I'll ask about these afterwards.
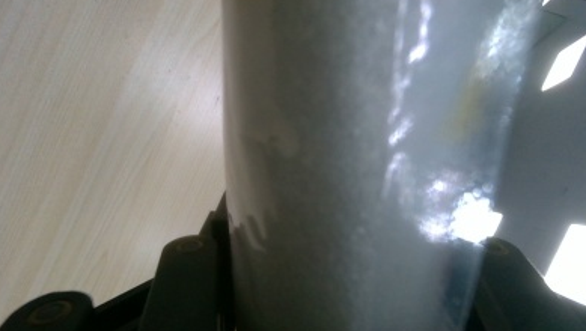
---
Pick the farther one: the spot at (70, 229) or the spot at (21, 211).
the spot at (70, 229)

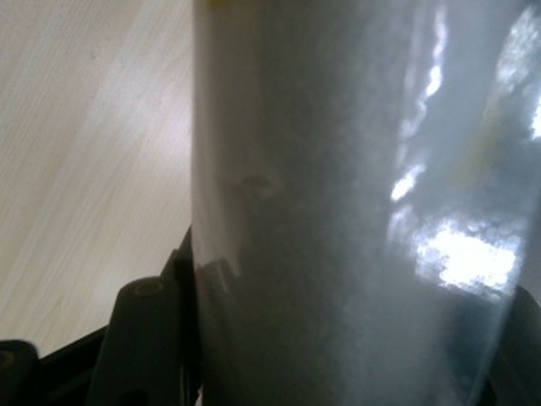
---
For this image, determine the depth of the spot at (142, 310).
0.065 meters

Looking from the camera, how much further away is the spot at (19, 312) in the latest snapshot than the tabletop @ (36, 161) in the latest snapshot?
0.046 meters

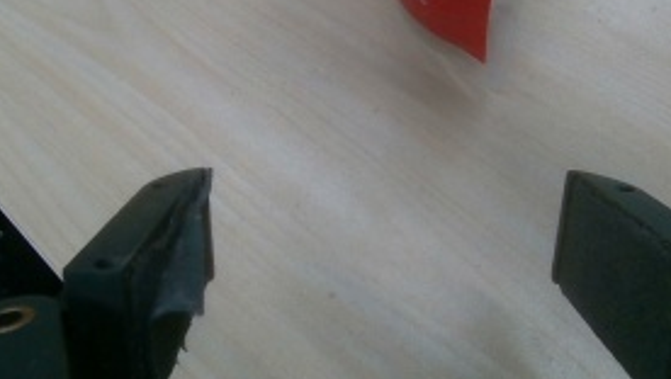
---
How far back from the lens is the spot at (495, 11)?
0.133 meters

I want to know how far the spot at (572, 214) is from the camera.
0.095 meters

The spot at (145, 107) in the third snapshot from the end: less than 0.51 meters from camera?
yes

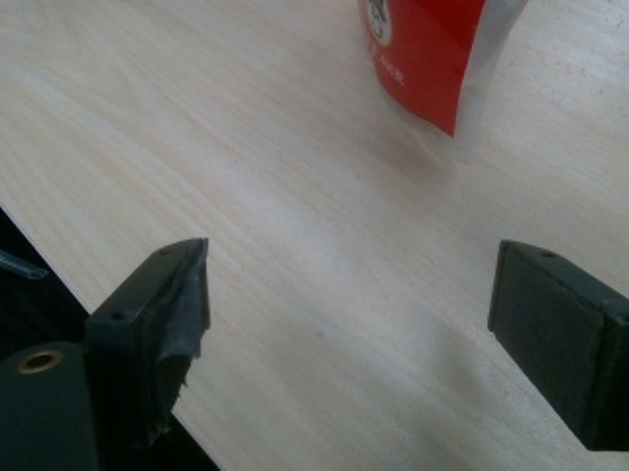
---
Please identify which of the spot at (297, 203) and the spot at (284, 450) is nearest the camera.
the spot at (284, 450)

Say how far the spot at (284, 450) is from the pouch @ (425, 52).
0.118 meters

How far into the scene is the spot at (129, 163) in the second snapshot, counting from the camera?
0.291 meters

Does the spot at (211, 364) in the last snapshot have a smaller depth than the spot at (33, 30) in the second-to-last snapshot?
yes

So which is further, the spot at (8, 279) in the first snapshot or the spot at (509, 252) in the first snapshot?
the spot at (8, 279) in the first snapshot

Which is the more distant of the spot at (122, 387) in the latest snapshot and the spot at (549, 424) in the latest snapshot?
the spot at (549, 424) in the latest snapshot

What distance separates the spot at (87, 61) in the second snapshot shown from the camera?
0.206 meters

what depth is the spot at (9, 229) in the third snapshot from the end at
0.209 meters

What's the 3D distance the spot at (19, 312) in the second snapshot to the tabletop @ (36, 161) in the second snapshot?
0.117 meters

